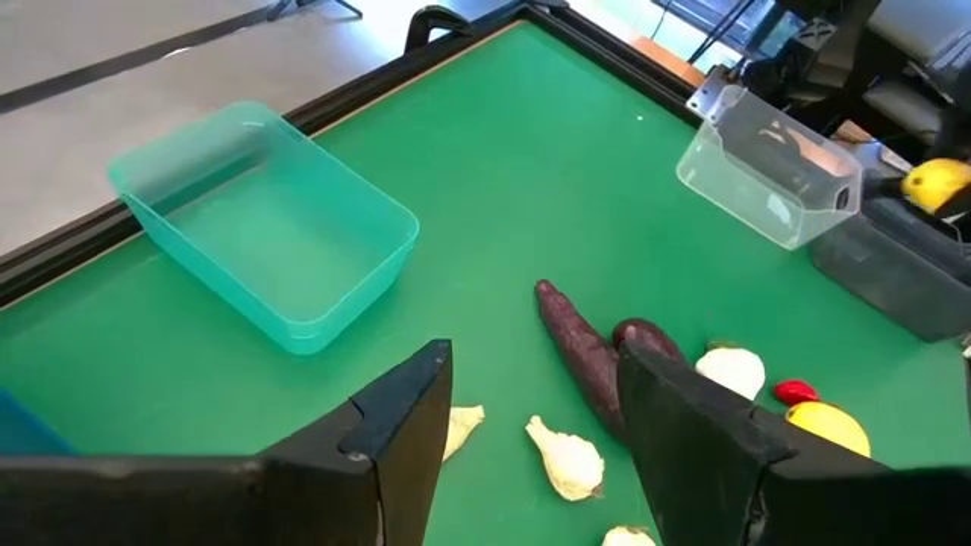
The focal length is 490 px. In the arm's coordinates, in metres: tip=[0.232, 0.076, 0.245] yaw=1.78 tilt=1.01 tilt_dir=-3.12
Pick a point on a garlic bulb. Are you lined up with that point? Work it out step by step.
Garlic bulb: pixel (571, 457)
Going straight down, the gripper lands at: (394, 537)
Error right in the image ≈ 0.113 m
Error up in the image ≈ 0.053 m
Image right, in the arm's axes = (cos(yaw), sin(yaw)) = (cos(1.78), sin(1.78)) = (-0.208, 0.978)
Image up, in the arm's axes = (-sin(yaw), cos(yaw)) = (-0.978, -0.208)
Move = error right × image right + error up × image up = 0.113 × (-0.208, 0.978) + 0.053 × (-0.978, -0.208) = (-0.075, 0.099) m
New position = tip + move = (0.232, 0.076) + (-0.075, 0.099) = (0.157, 0.175) m
Distance to move = √((-0.075)² + 0.099²) = 0.124 m
Lined up (within 0.02 m)? 0.124 ≥ 0.02, so no
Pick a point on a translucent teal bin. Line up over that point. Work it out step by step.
Translucent teal bin: pixel (289, 234)
Going straight down, the gripper lands at: (394, 537)
Error right in the image ≈ -0.111 m
Error up in the image ≈ 0.216 m
Image right, in the arm's axes = (cos(yaw), sin(yaw)) = (cos(1.78), sin(1.78)) = (-0.208, 0.978)
Image up, in the arm's axes = (-sin(yaw), cos(yaw)) = (-0.978, -0.208)
Move = error right × image right + error up × image up = -0.111 × (-0.208, 0.978) + 0.216 × (-0.978, -0.208) = (-0.188, -0.153) m
New position = tip + move = (0.232, 0.076) + (-0.188, -0.153) = (0.044, -0.077) m
Distance to move = √((-0.188)² + (-0.153)²) = 0.242 m
Already lined up (within 0.02 m)? 0.242 ≥ 0.02, so no
